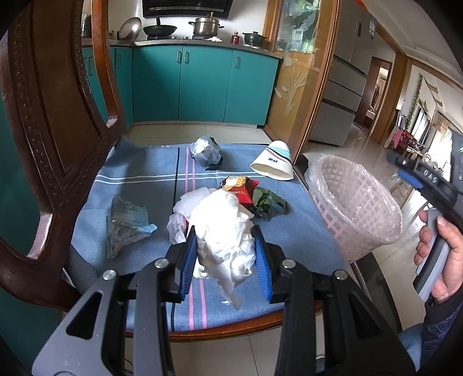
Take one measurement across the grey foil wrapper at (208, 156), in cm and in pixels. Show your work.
Actual size ~ 7.0 cm
Opposite edges: (196, 140), (216, 166)
Size in the image = sqrt((216 - 196)**2 + (166 - 140)**2) = 33 px
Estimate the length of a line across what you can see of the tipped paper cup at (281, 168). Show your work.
Actual size ~ 8.9 cm
Opposite edges: (262, 150), (292, 179)
Size in the image = sqrt((292 - 262)**2 + (179 - 150)**2) = 42 px
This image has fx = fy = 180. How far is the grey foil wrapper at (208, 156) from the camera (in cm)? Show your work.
Depth = focal length * actual size / size in the image = 180 * 7.0 / 33 = 38.2 cm
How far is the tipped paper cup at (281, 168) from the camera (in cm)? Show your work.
Depth = focal length * actual size / size in the image = 180 * 8.9 / 42 = 38.1 cm
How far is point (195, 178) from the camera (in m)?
0.346
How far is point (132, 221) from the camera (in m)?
0.203
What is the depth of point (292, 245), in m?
0.249
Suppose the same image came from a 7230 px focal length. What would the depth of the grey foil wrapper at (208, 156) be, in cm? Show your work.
Depth = focal length * actual size / size in the image = 7230 * 7.0 / 33 = 1533.6 cm
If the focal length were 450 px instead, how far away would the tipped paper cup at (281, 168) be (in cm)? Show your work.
Depth = focal length * actual size / size in the image = 450 * 8.9 / 42 = 95.4 cm
